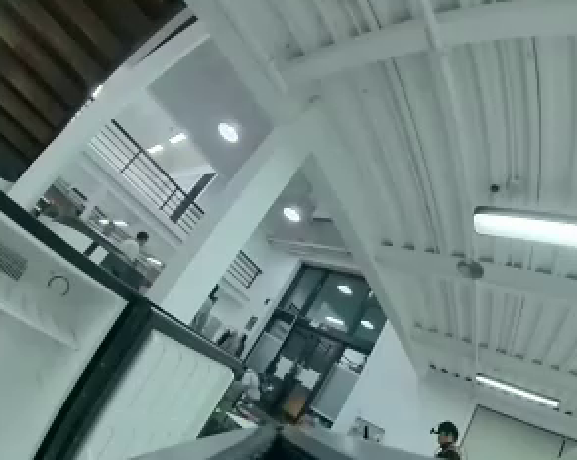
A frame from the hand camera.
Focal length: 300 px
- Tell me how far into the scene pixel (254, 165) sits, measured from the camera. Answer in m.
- 1.872 m
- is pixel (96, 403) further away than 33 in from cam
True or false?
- false
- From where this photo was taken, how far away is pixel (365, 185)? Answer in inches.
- 101.9 in
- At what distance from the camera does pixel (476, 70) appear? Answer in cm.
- 139.1 cm
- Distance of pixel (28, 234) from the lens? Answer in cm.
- 33.6 cm
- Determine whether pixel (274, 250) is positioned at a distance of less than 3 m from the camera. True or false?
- false
